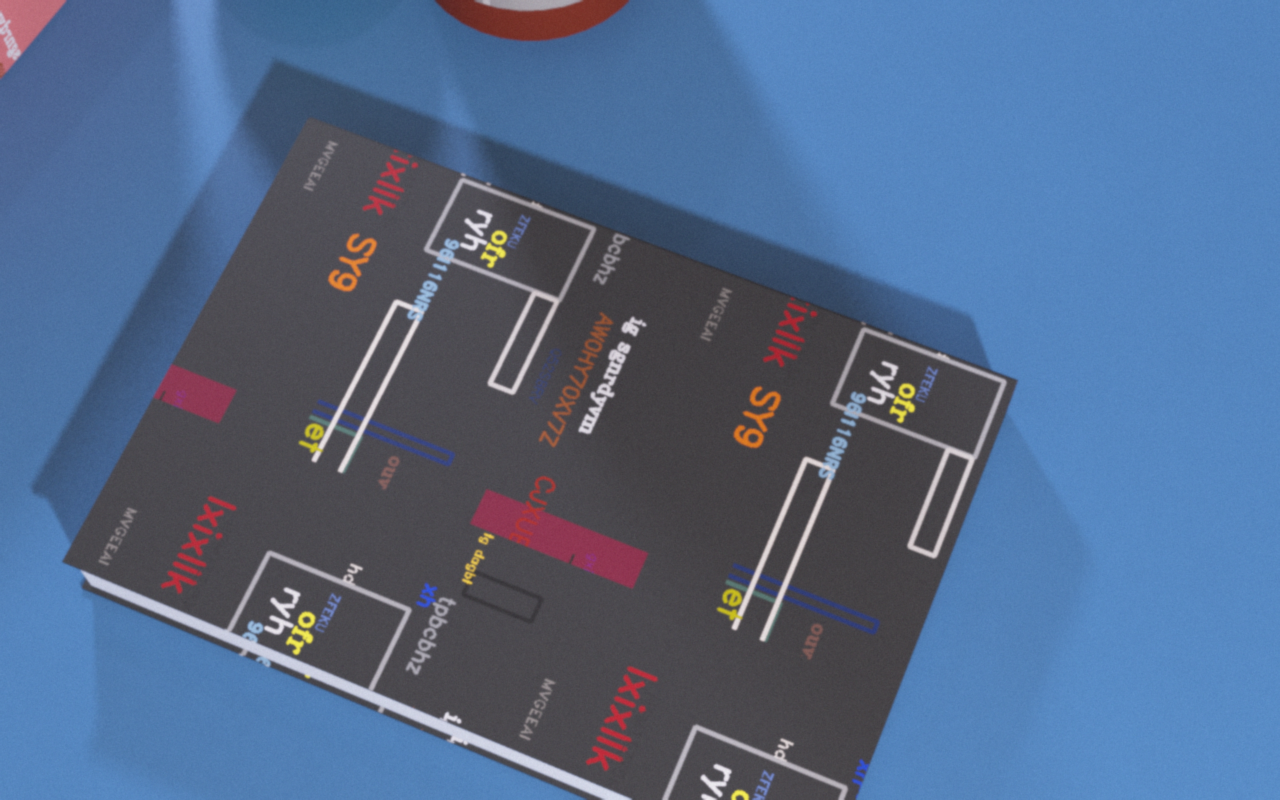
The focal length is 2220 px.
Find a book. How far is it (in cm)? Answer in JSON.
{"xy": [546, 487], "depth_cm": 53.2}
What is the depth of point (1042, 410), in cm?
56.0
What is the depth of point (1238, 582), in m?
0.542
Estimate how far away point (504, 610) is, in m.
0.519
